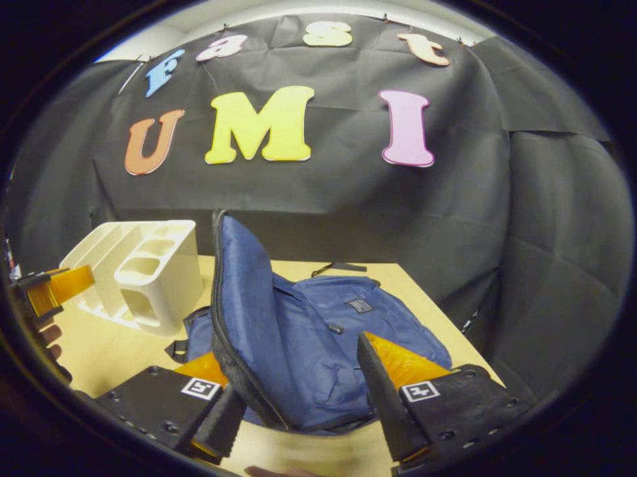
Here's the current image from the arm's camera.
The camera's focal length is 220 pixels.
- the loose dark strap @ [342, 266] depth (mm): 683
- range to point [148, 280] (mm): 246
- point [164, 261] camera distance (mm): 292
- straight-line distance point [332, 113] to the loose dark strap @ [342, 266] (mm): 552
- point [164, 261]–point [198, 213] distance (mm): 416
